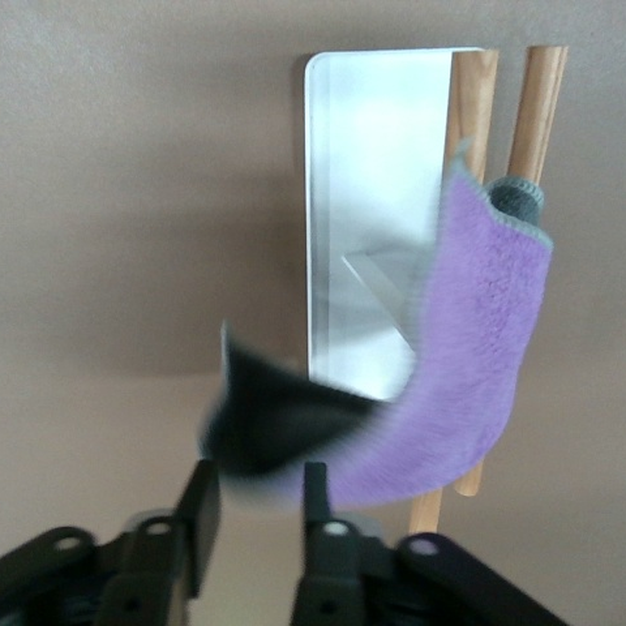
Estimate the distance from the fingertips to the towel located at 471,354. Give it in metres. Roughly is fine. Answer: The fingertips are 0.10 metres from the towel located at 471,354.
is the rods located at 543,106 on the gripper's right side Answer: Yes
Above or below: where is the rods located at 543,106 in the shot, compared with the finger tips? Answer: The rods located at 543,106 appears above the finger tips in the shot.
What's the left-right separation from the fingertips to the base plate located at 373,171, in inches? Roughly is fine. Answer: That's 2 inches to the right.
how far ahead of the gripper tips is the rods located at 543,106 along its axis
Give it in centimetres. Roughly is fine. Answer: Something like 5 centimetres.
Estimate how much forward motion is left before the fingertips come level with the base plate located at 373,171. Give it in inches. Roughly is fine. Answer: About 6 inches along the axis.
